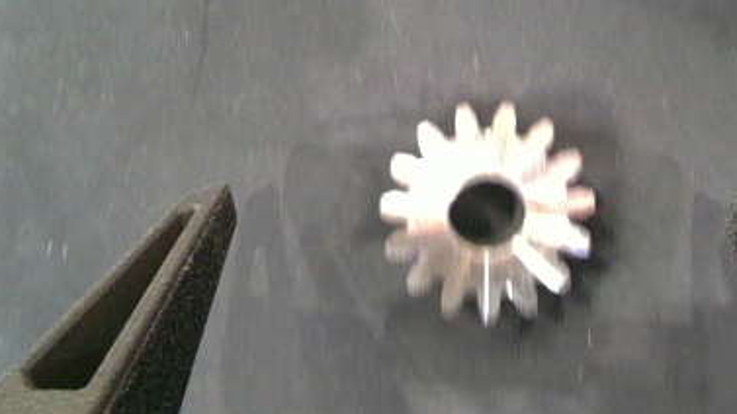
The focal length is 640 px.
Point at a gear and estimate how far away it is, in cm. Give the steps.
Pixel: (491, 204)
Edge pixels: (483, 130), (492, 325)
Size in the image = sqrt((492 - 483)^2 + (325 - 130)^2) = 195 px
Real size ≈ 4.0 cm
Distance = focal length * real size / size in the image = 640 * 4.0 / 195 = 13.1 cm
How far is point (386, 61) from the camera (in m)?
0.15
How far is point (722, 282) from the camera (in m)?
0.15
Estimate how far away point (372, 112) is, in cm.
15.0
